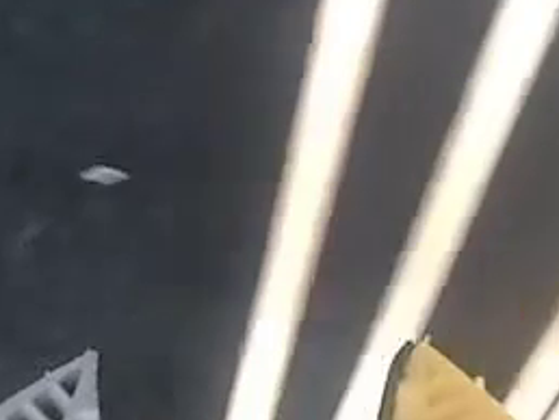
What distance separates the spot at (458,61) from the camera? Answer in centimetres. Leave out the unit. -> 12.7
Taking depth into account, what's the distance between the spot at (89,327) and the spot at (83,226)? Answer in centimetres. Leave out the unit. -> 1.7
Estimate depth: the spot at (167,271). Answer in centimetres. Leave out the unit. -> 13.8
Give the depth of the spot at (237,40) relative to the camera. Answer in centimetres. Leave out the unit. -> 12.2
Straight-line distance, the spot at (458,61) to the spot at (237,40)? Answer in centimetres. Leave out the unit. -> 2.8
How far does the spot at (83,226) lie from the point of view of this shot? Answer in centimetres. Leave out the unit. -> 13.3
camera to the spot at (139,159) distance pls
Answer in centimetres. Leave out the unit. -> 12.9
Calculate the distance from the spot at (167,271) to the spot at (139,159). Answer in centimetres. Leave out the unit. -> 1.8
